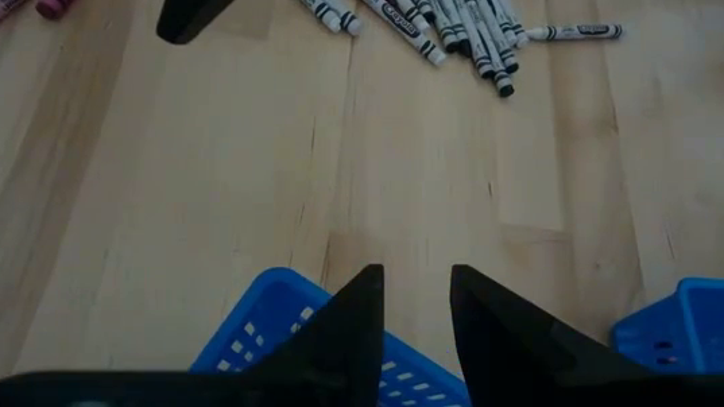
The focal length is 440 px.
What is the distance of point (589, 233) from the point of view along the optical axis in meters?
0.248

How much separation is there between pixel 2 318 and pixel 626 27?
1.356 ft

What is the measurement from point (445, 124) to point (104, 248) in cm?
18.2

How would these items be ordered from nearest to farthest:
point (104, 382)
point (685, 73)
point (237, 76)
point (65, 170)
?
point (104, 382), point (65, 170), point (237, 76), point (685, 73)

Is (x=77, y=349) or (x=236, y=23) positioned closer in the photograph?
(x=77, y=349)

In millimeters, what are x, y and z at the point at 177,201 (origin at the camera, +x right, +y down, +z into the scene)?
(-84, -1, 203)

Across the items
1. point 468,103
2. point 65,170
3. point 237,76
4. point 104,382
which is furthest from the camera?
point 468,103

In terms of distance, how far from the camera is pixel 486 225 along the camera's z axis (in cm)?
23.4

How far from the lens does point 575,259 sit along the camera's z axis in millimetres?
239

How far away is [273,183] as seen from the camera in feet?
0.710

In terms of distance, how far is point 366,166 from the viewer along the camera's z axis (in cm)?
23.1

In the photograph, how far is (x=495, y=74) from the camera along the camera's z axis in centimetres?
26.7

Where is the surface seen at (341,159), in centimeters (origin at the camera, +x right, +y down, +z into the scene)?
(-1.0, -2.3, 22.9)

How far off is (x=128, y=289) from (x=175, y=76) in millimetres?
108

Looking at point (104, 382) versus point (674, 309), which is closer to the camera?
point (104, 382)

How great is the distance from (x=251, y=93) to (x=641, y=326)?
22.7 cm

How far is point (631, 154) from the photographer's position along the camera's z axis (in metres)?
0.278

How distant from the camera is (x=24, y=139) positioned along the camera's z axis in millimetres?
199

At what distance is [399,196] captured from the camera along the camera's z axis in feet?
0.751

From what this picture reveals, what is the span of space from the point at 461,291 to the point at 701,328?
0.725ft

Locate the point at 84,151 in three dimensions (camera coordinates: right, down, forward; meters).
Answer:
(-0.125, -0.023, 0.202)

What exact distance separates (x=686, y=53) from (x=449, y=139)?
23.7 centimetres

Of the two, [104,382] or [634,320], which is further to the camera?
[634,320]
